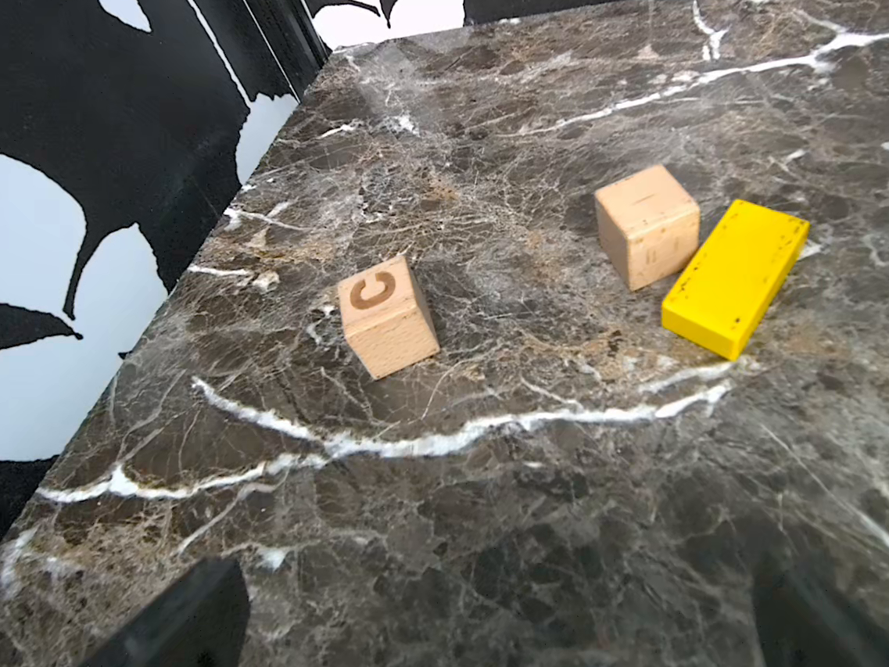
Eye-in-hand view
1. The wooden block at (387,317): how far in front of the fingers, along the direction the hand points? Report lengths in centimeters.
about 10.6 cm
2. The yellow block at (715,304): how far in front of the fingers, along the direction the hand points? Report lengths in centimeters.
about 9.6 cm
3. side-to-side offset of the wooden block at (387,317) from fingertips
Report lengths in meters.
0.041 m left
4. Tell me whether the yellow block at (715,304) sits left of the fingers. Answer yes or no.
no
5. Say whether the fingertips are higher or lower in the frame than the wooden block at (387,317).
lower
